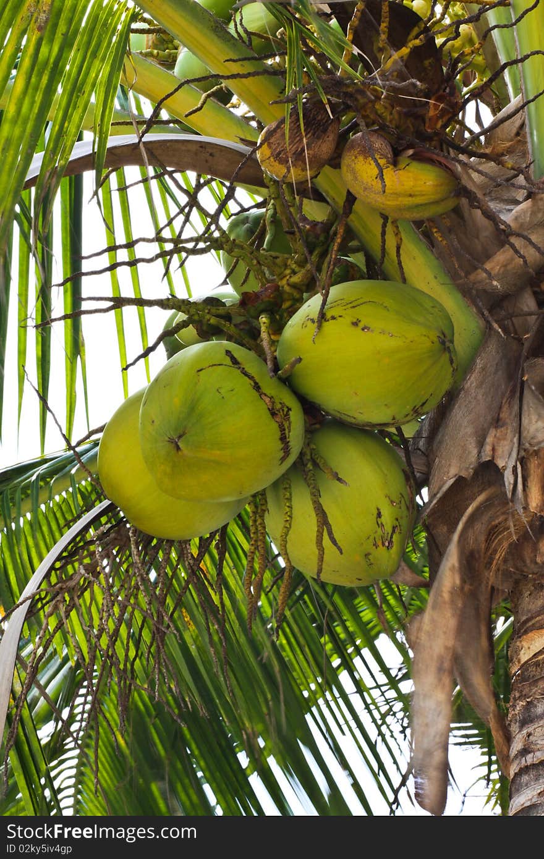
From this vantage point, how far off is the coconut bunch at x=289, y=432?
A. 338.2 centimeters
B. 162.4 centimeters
B
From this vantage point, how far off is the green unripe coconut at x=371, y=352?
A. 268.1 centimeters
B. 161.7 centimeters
B
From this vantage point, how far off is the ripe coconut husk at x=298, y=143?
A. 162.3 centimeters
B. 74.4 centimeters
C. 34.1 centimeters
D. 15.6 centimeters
A
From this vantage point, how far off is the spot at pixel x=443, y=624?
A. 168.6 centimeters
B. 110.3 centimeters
A
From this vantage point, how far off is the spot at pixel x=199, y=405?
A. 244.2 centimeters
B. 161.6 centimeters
B
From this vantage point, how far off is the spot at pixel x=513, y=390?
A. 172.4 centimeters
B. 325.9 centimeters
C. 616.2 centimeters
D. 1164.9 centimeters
A
